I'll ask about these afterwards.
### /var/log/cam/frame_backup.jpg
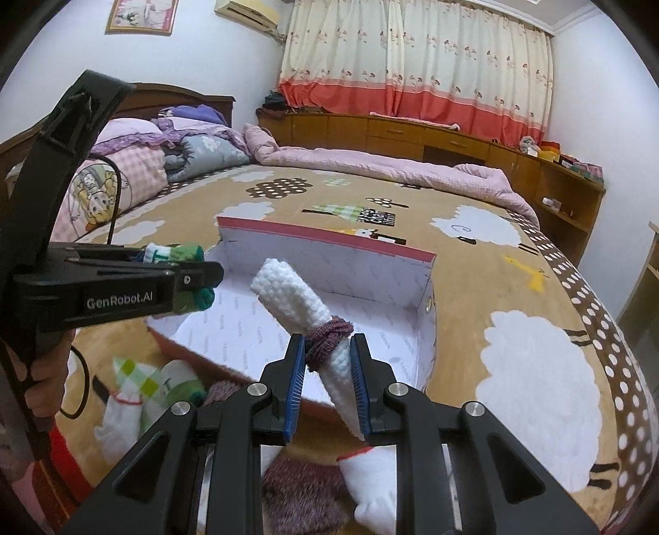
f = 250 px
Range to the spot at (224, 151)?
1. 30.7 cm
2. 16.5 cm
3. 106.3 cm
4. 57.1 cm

3

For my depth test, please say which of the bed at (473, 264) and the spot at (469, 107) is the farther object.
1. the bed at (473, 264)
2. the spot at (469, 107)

2

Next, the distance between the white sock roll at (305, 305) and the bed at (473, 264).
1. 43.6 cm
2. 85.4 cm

1

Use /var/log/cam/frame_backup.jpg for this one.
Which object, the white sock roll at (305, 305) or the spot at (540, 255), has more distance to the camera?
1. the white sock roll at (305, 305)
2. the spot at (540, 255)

2

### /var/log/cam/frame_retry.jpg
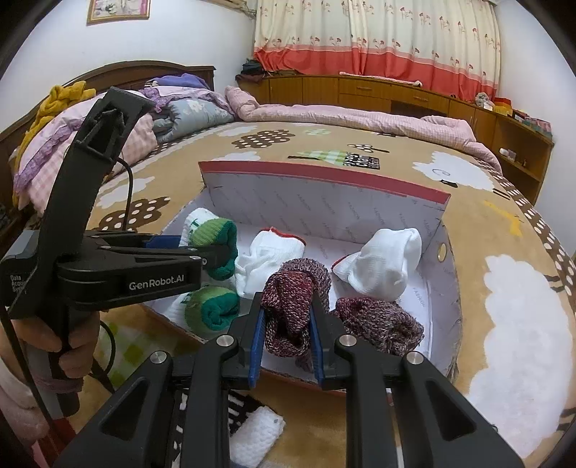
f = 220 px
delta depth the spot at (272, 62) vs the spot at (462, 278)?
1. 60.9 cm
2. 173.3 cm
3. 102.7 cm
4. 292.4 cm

2

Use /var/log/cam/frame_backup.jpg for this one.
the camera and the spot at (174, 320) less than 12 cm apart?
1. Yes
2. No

2

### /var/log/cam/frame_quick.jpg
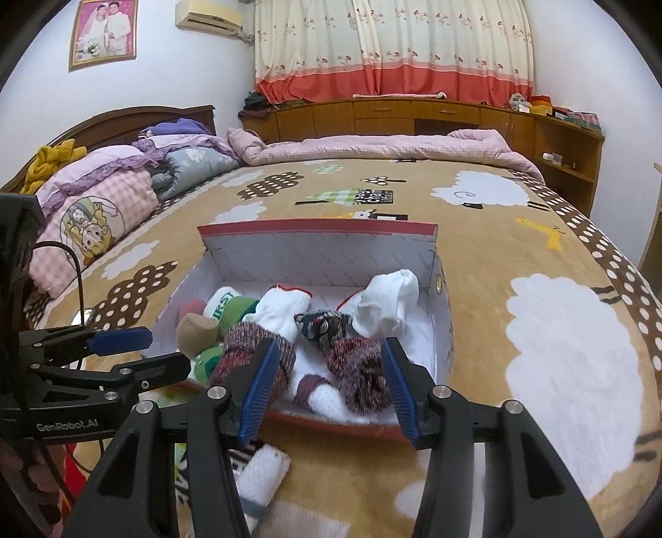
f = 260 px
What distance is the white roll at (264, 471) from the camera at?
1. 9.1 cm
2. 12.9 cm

2

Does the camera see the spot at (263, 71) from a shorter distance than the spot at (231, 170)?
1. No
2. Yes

1

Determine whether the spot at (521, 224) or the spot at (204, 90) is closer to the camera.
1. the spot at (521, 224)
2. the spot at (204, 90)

1

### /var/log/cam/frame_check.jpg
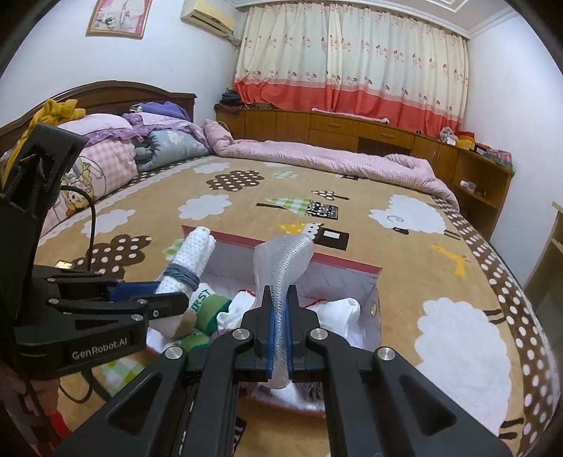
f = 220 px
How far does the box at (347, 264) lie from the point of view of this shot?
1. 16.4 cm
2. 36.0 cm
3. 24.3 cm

3

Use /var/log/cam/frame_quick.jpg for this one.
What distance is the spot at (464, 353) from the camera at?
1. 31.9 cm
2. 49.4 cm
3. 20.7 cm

3

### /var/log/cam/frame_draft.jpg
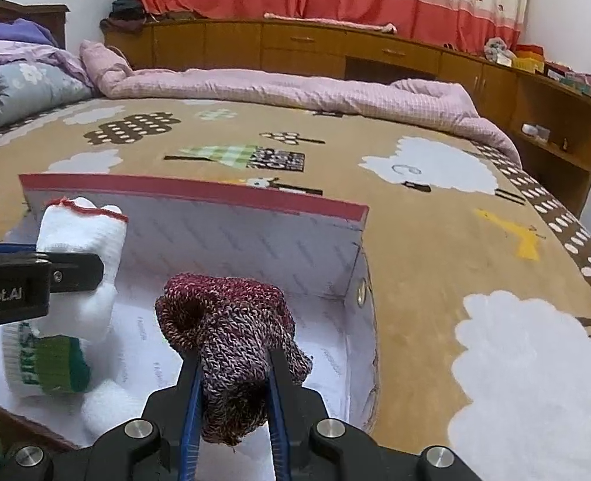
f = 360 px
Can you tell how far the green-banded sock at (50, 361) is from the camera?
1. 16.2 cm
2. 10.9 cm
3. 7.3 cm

1

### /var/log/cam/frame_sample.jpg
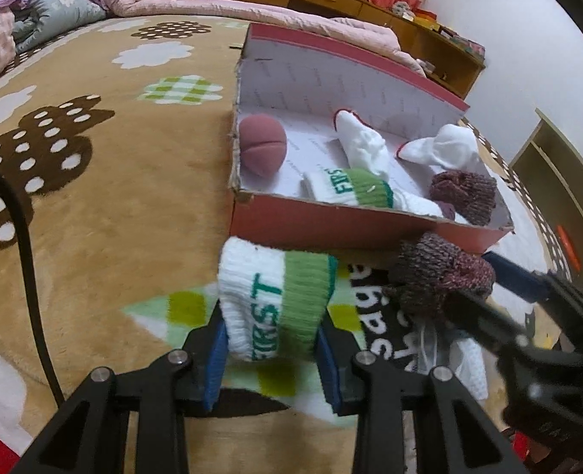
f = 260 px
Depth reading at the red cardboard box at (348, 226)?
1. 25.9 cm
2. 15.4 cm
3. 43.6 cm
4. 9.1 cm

2

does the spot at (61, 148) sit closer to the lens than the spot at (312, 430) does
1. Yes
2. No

2

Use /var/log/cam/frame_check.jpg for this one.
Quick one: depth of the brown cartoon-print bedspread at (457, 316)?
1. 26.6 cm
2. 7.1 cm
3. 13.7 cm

1

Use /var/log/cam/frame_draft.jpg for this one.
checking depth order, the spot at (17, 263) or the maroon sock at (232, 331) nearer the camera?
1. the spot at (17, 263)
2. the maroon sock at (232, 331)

1

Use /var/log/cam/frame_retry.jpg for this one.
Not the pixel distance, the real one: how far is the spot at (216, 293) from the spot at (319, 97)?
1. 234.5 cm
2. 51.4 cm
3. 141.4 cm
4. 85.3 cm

1

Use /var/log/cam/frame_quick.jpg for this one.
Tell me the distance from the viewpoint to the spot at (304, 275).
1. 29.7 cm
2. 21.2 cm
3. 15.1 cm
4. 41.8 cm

1

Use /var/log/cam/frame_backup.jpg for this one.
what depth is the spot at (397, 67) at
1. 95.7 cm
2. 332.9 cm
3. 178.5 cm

3

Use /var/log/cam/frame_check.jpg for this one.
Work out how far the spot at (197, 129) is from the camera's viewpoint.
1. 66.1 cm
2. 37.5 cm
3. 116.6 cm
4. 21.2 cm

3

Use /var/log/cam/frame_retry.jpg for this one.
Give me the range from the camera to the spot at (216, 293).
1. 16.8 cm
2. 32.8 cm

1

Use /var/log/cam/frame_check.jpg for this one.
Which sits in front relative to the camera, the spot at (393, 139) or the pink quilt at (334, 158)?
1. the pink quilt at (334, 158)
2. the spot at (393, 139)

1

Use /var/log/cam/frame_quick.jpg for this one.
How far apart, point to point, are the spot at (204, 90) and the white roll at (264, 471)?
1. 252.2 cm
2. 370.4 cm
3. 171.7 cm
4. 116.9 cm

1

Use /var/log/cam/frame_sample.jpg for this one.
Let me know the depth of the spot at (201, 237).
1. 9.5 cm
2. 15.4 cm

2

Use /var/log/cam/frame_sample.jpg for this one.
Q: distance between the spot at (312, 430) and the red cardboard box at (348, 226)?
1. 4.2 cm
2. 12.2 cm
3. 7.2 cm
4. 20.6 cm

2

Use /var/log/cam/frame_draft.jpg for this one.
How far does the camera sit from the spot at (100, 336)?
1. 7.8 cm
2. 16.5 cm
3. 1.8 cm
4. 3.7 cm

2

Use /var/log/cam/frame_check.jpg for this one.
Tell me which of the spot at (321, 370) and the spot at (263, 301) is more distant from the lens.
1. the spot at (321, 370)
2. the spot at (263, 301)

2

